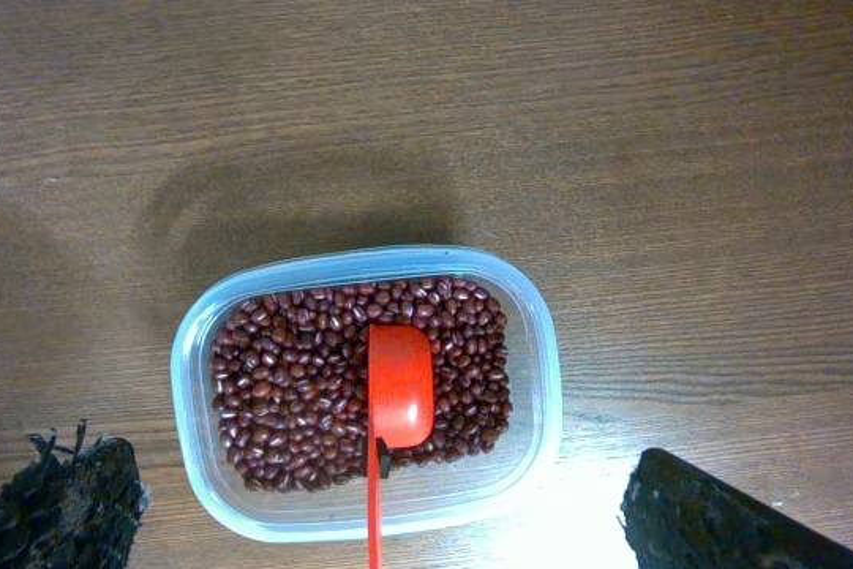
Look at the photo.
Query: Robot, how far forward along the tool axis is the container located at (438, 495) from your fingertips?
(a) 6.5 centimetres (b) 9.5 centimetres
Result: (b)
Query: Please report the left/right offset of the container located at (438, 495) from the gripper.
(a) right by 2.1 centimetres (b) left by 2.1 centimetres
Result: (a)
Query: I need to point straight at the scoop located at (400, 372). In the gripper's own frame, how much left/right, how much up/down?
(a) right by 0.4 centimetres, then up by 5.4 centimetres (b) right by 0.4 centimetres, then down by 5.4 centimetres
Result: (b)
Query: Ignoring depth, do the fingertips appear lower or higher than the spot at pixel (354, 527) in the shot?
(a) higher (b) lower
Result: (a)
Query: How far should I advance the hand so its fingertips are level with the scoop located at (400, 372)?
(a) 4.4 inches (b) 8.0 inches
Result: (a)
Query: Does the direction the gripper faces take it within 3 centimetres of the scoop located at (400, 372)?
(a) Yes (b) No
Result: (b)
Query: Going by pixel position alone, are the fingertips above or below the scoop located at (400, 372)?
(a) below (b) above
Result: (a)
